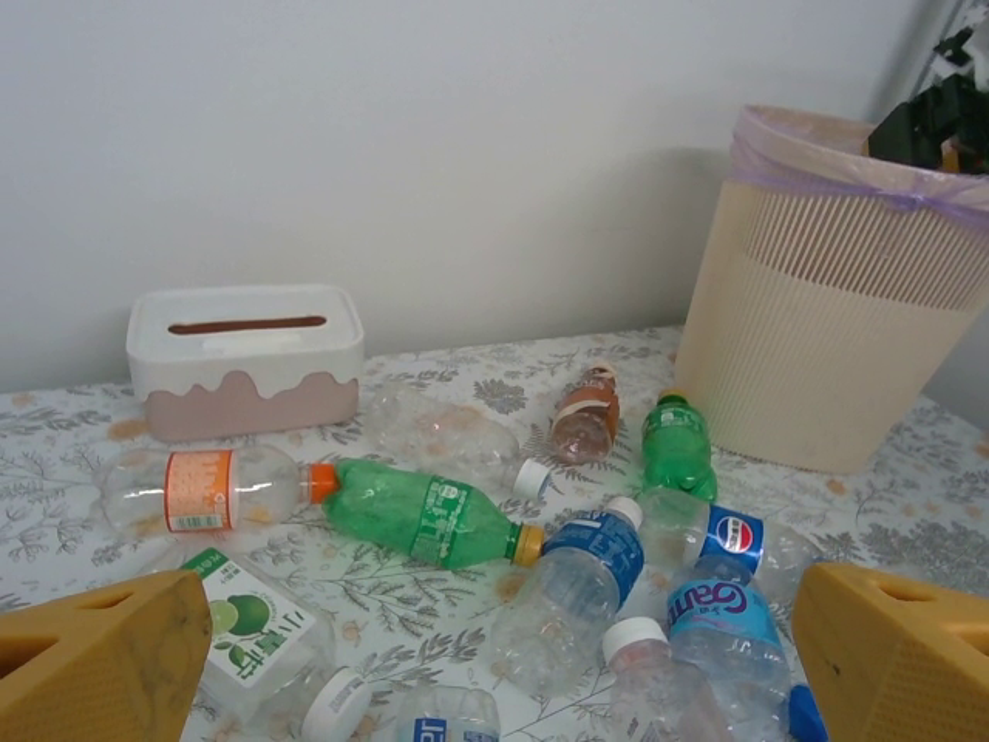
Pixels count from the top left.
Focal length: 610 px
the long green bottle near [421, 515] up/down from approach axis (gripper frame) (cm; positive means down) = 20
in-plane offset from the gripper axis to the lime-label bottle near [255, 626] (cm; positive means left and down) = (14, 21)
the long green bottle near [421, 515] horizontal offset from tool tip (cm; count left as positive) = 5
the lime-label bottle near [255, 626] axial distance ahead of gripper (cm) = 18
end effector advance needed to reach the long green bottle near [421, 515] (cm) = 27
